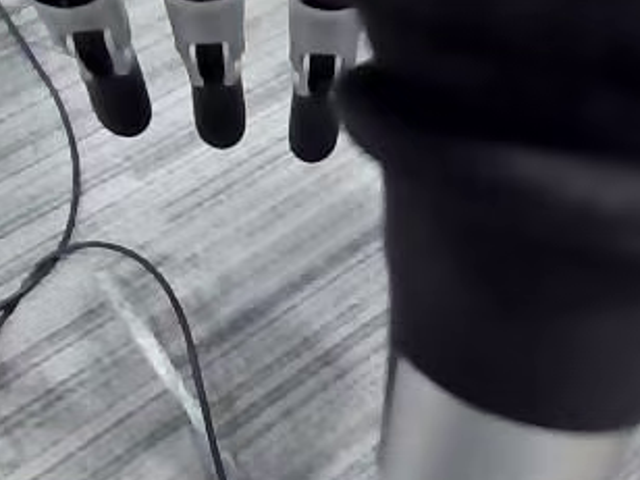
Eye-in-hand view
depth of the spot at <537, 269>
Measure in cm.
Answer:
8.4 cm
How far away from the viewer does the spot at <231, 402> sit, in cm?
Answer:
51.0 cm
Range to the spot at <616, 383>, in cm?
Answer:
9.0 cm
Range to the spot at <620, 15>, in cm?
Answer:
7.1 cm
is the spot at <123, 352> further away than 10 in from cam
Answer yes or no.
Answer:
yes
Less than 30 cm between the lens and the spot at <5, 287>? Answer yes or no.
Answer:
no
